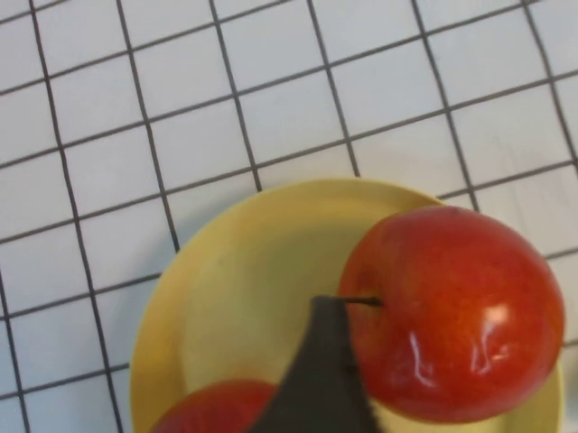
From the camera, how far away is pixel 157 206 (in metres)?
0.278

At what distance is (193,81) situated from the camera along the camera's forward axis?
0.930 ft

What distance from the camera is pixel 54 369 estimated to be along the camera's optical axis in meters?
0.277

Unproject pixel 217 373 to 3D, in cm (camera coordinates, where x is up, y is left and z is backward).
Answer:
(-7.2, 3.3, -26.1)

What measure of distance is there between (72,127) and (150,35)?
0.210 ft

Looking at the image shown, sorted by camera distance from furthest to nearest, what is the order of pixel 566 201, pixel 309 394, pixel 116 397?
pixel 116 397 → pixel 566 201 → pixel 309 394

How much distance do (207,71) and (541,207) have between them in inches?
6.89

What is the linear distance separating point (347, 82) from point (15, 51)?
0.183 metres

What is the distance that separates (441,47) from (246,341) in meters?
0.170

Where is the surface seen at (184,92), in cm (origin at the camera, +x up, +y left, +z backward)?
(6.8, 5.2, -28.4)

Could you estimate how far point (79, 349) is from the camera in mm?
276

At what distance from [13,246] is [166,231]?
84 mm

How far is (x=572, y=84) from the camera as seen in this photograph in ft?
0.827

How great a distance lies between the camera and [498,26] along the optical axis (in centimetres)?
26.1

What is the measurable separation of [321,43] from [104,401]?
0.209 m

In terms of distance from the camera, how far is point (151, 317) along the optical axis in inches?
9.97

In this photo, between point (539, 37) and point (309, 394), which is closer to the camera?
point (309, 394)

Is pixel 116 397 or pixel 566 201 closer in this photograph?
pixel 566 201

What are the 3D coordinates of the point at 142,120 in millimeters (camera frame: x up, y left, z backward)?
(54, 75, -286)

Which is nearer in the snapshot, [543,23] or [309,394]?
[309,394]

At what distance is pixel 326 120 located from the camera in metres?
0.270

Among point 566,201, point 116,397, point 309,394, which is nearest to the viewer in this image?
point 309,394

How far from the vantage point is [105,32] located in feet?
0.967
